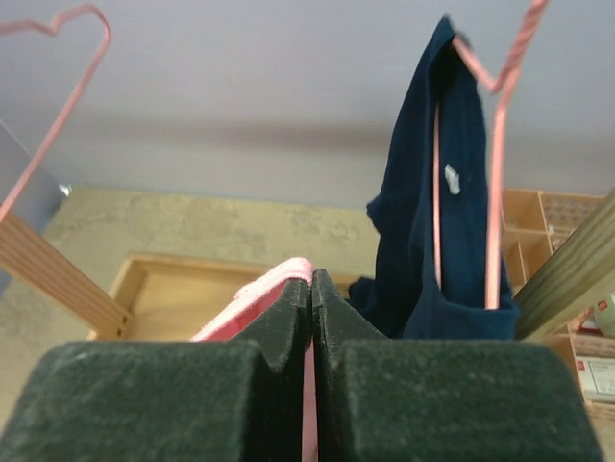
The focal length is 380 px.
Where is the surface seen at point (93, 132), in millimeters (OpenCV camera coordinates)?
(-393, -185, 666)

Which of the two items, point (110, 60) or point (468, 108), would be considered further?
point (110, 60)

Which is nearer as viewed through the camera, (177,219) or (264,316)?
(264,316)

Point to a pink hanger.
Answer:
(500, 145)

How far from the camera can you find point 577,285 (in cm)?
25.5

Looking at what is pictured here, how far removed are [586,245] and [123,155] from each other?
28.48 inches

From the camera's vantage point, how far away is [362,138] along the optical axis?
1.930ft

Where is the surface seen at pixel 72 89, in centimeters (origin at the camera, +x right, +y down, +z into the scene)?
(-38.7, -23.4, 59.7)

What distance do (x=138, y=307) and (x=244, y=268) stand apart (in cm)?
18.9

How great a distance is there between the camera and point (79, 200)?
76.8cm

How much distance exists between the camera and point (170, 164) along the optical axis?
2.307ft

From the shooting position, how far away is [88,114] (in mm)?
633

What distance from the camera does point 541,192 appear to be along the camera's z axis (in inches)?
23.92

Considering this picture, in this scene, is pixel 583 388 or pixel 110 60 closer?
pixel 583 388

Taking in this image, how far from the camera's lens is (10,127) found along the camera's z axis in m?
0.687

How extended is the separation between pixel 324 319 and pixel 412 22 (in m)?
0.455

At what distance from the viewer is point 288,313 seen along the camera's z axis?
0.319 ft

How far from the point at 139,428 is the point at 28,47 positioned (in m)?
0.719
